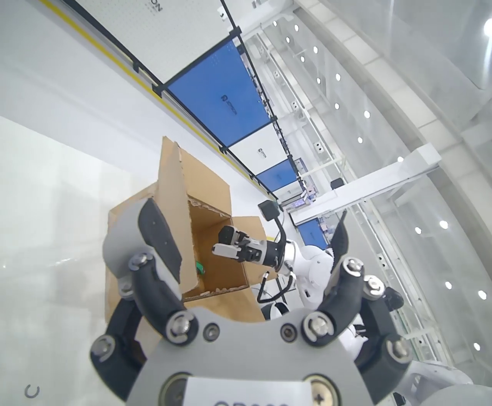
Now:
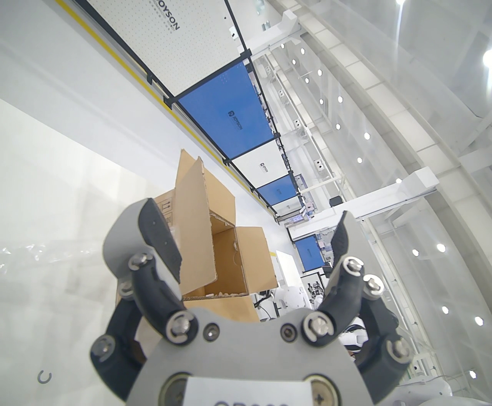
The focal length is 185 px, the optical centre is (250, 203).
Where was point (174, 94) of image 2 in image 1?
[163, 81]
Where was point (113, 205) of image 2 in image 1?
[95, 203]
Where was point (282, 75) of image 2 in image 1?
[276, 54]
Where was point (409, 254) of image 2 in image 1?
[412, 232]
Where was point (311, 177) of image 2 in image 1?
[311, 160]
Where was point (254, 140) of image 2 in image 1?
[250, 125]
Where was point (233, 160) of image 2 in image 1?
[230, 148]
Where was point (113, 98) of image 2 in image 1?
[98, 90]
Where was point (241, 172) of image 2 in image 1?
[239, 159]
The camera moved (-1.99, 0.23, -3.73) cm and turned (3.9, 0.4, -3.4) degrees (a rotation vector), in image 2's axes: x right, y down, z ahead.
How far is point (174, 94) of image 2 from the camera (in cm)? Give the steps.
Match in image 1: (163, 81)
Lens distortion: small
With the camera's turn undone = (163, 81) rotated by (-3.9, -0.4, 3.4) degrees = (172, 93)
Disparity in x = 172 - 174 = -2 px, too small to triangulate
Depth ≈ 221.5 cm
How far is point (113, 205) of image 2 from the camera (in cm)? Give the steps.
Match in image 1: (95, 203)
Lens distortion: too large to triangulate
Depth ≈ 43.2 cm
